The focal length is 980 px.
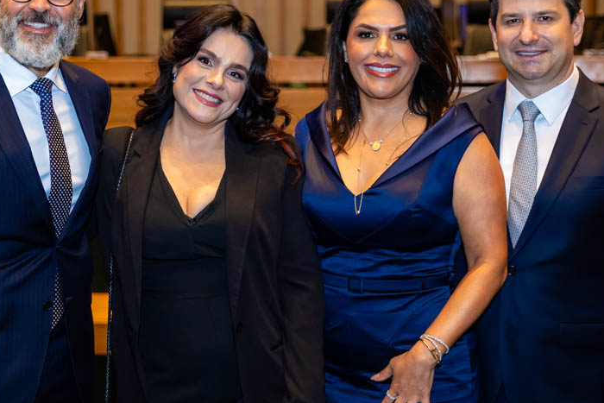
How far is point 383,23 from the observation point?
1981 millimetres

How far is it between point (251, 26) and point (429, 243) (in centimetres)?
57

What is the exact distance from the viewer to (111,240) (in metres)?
1.92

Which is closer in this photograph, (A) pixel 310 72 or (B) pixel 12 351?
(B) pixel 12 351

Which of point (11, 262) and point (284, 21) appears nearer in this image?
point (11, 262)

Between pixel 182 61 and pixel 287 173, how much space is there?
0.31 metres

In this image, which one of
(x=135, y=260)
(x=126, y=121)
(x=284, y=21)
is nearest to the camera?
(x=135, y=260)

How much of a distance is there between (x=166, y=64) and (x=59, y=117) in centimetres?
24

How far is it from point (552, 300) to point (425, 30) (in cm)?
60

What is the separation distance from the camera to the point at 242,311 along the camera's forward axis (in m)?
1.89

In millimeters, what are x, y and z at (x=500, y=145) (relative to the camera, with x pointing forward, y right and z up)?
(2136, 425, 120)

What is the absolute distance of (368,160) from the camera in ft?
6.65

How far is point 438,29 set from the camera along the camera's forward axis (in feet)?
6.61

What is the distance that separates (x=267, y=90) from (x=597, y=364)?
877 millimetres

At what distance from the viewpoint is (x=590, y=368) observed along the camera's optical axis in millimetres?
2026

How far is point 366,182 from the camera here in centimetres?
199

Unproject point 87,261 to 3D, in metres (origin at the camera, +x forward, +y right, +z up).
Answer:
(2.02, -0.44, -0.13)

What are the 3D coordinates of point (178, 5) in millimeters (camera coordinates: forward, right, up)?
(6394, -807, 1275)

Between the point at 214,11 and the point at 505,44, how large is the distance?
63 centimetres

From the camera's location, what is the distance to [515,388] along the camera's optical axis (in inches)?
79.5

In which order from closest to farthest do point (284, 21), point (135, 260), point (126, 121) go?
point (135, 260), point (126, 121), point (284, 21)

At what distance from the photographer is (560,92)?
2.12m

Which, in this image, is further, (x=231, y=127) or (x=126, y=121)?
(x=126, y=121)
